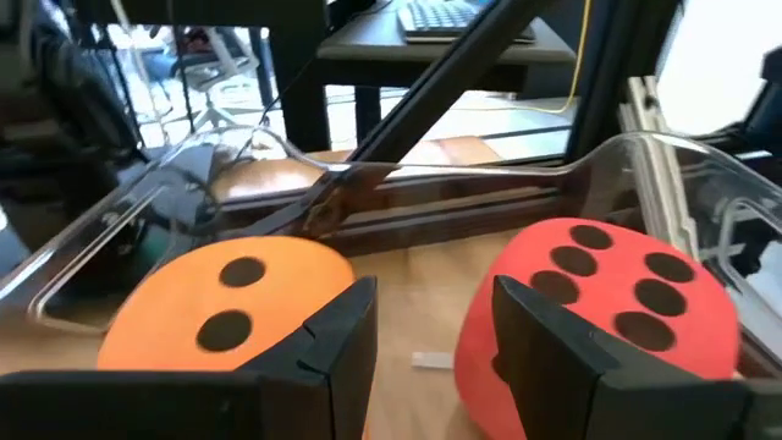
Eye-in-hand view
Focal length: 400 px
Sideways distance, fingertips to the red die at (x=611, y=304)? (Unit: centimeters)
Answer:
Around 6.4 centimeters to the right.
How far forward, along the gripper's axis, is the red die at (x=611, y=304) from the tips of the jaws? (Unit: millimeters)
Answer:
21 millimeters in the pointing direction.
